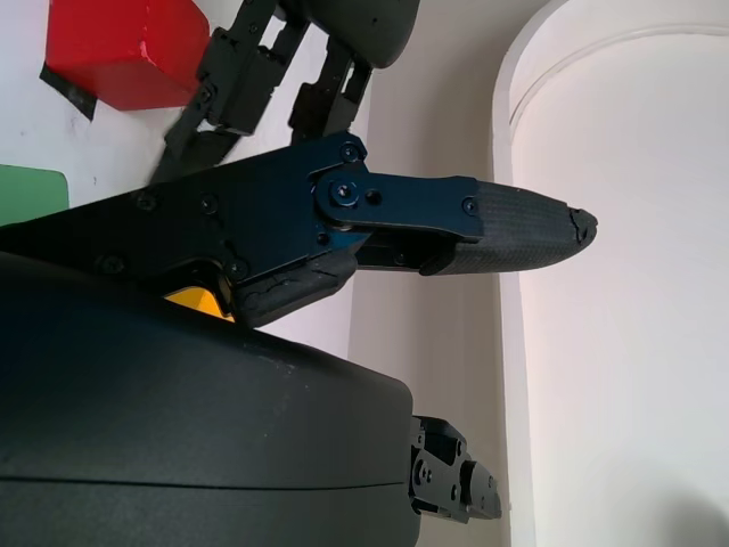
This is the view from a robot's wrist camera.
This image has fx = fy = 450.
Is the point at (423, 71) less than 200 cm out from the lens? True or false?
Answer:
true
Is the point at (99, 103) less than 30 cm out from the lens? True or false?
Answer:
true
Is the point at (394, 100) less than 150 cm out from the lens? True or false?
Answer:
true
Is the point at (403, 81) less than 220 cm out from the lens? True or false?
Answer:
true
